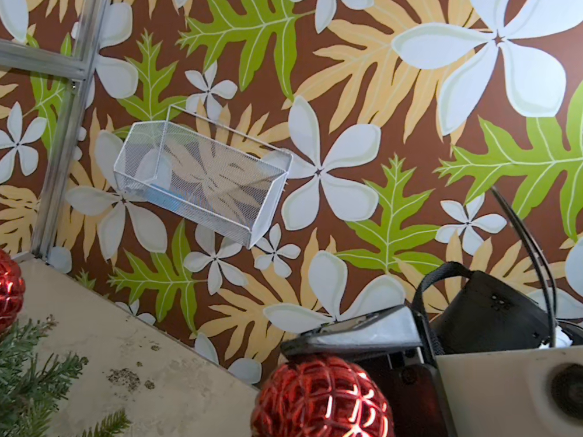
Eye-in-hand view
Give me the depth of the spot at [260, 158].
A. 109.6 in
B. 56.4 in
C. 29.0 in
C. 29.0 in
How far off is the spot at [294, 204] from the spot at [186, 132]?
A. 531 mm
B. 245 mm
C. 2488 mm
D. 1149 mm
B. 245 mm
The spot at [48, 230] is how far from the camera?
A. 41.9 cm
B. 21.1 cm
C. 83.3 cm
C. 83.3 cm
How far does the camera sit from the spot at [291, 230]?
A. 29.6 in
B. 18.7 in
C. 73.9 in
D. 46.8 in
A. 29.6 in
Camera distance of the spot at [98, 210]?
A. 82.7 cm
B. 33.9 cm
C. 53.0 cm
A. 82.7 cm
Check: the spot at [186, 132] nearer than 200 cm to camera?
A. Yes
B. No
A. Yes
